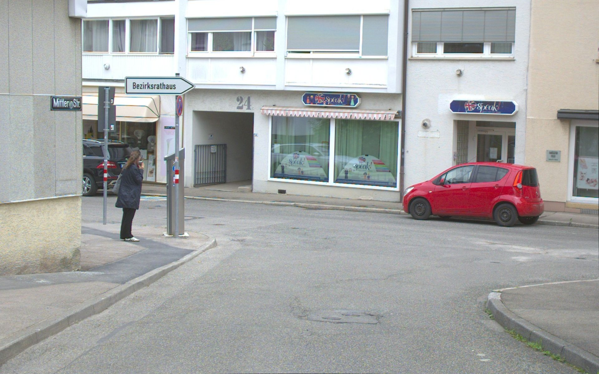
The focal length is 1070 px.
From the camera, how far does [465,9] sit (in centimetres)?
3074

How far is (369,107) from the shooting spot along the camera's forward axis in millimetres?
32633

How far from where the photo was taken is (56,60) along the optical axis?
13.1 meters

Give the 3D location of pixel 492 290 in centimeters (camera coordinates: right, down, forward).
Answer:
(287, 158, 1574)

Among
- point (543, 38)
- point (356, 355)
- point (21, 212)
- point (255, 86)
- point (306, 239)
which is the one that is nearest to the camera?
point (356, 355)

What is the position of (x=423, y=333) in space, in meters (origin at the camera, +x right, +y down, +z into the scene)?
(1.28, 1.52, 10.90)

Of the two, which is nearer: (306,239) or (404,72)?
(306,239)

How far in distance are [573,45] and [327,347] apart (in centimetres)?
2142

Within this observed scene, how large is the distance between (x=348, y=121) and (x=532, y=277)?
624 inches

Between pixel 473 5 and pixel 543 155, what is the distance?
4.74 meters

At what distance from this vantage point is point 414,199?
28.0 m

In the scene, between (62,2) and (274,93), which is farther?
(274,93)

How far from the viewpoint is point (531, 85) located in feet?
97.7

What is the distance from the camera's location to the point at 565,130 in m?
29.3

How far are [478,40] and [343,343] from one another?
22.1 meters

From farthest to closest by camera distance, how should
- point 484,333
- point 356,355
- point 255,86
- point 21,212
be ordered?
1. point 255,86
2. point 21,212
3. point 484,333
4. point 356,355

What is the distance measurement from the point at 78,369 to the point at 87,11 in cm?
640

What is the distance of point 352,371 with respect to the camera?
8350 millimetres

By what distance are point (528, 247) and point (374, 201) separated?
36.3ft

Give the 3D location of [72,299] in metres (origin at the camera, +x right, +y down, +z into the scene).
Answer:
(-2.40, 1.24, 11.42)

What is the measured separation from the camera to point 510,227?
87.1ft

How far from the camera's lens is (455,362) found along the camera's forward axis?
908 cm

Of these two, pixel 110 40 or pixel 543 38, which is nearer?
pixel 543 38
